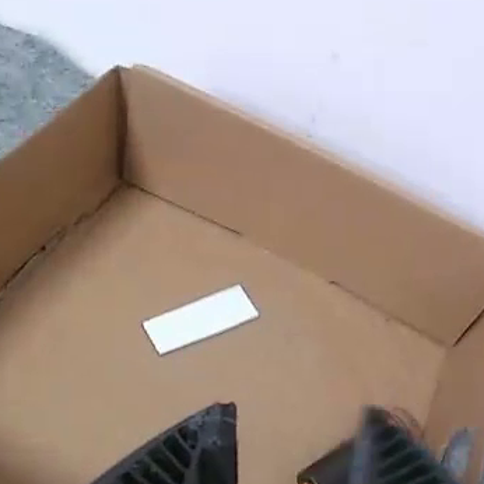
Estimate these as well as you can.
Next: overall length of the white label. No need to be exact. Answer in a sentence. I'd guess 5 cm.
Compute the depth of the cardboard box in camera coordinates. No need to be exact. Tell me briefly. Somewhere near 29 cm.
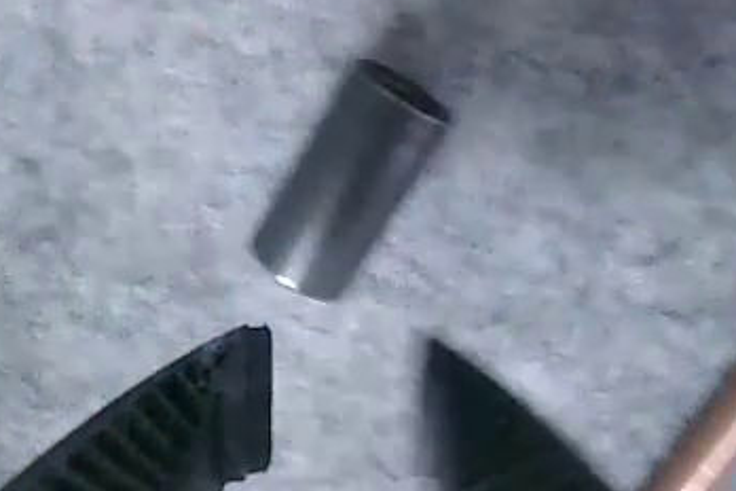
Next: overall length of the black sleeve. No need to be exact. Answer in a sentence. I'd guess 4 cm.
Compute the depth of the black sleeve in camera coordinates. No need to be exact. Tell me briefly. Somewhere near 14 cm.
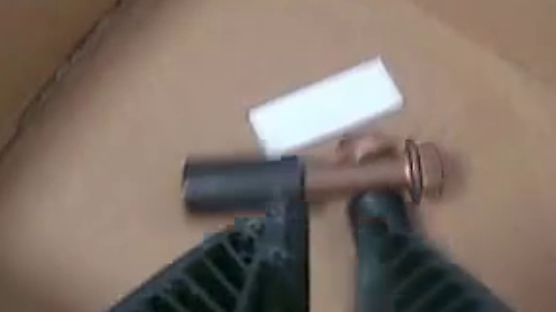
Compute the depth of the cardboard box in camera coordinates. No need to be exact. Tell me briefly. Somewhere near 25 cm.
